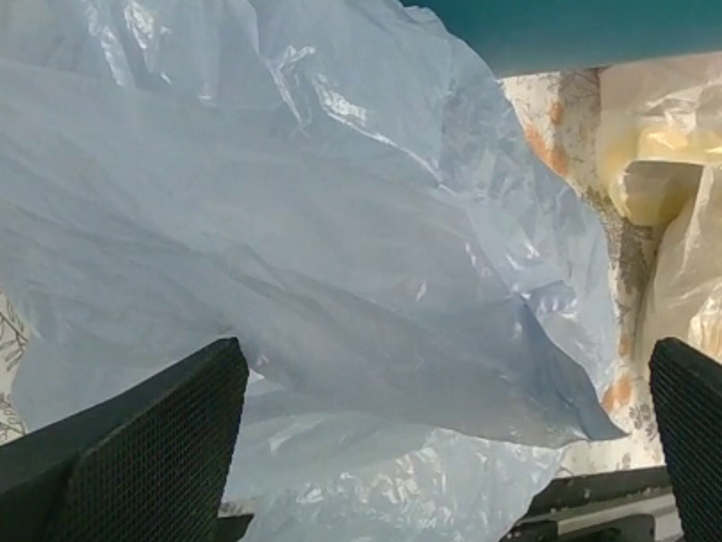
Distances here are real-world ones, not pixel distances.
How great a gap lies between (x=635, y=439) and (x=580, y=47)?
0.451m

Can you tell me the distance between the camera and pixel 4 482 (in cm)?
8.4

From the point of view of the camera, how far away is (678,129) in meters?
0.547

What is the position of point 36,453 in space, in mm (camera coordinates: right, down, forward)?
(-37, 21, 94)

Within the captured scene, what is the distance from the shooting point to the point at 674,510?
2.337 feet

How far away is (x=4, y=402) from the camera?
0.294 metres

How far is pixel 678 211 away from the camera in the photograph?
668 mm

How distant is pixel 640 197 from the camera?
65.5cm

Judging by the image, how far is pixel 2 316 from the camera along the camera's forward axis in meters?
0.293

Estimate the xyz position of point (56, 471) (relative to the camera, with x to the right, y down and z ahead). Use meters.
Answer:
(-0.032, 0.021, 0.087)

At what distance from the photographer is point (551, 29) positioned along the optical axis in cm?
32.7

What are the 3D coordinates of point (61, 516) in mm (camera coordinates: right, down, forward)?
(-31, 25, 85)

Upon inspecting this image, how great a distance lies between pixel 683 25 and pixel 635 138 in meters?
0.251

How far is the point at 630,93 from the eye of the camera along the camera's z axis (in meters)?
0.560
